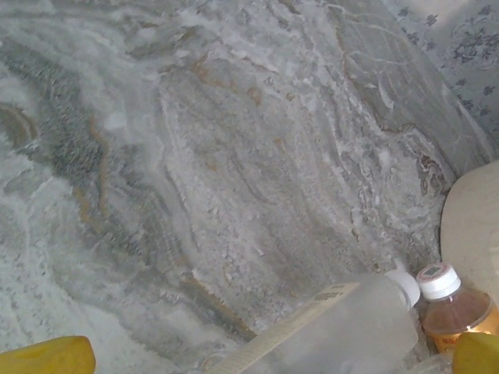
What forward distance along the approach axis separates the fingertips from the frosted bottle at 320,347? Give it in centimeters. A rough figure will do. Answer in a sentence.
Looking down the gripper's axis, the fingertips are behind the frosted bottle at 320,347 by 8 centimeters.
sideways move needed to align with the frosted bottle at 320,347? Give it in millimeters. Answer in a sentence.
The off-center distance of the frosted bottle at 320,347 from the gripper centerline is 27 millimeters to the right.
